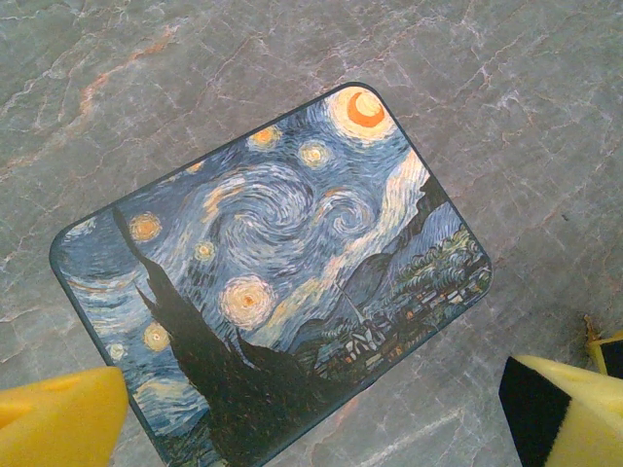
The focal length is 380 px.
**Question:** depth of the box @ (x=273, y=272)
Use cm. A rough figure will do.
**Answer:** Approximately 17 cm.

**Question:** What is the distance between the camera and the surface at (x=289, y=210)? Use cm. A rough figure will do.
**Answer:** Looks like 18 cm.

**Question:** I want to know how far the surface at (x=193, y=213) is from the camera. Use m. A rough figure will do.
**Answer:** Maybe 0.17 m.

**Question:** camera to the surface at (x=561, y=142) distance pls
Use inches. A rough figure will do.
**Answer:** Approximately 12 in.

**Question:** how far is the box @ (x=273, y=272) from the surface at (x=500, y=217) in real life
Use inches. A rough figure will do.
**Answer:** Close to 8 in.

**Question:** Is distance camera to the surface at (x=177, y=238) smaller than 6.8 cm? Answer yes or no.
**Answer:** no

